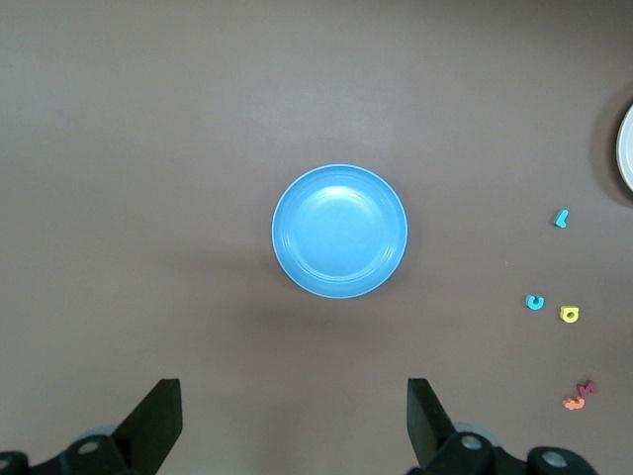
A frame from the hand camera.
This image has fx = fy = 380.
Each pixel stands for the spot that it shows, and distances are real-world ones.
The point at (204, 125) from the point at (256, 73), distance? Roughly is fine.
approx. 4 in
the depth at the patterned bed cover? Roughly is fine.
not in the image
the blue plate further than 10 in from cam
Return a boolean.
true
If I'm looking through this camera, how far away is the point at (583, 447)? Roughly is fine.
approx. 25 in
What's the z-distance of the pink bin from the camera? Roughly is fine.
not found
